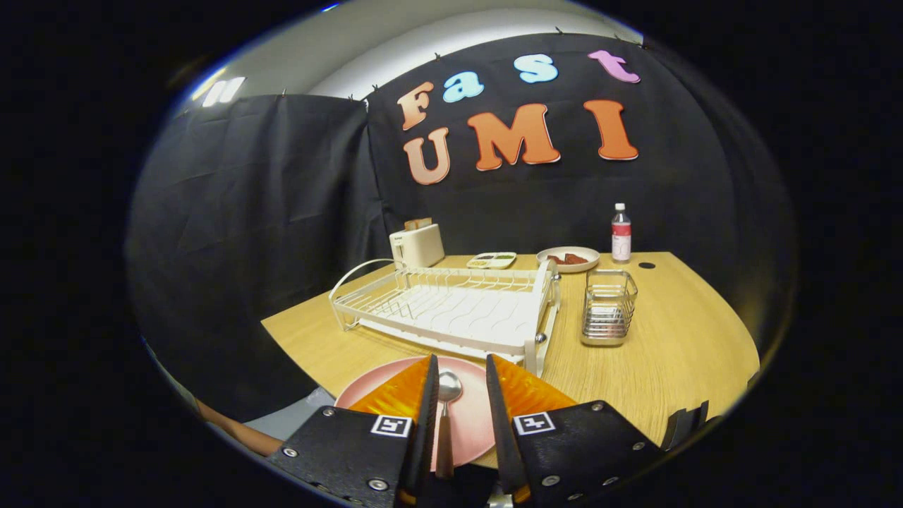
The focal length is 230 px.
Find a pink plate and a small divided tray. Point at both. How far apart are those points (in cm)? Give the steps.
Pink plate: at (472, 421), depth ≈ 18.2 cm
Small divided tray: at (492, 260), depth ≈ 72.6 cm
Difference across the image ≈ 21.6 cm
Depth difference = 72.6 - 18.2 = 54.4 cm
Distance = √(difference across the image² + depth difference²) = √(21.6² + 54.4²) = 58.5 cm
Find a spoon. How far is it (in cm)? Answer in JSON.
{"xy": [449, 388], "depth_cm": 22.7}
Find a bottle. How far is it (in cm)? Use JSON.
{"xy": [621, 233], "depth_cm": 51.4}
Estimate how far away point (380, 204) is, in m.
1.170
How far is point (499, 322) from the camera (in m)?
0.362
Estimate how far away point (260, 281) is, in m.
0.717
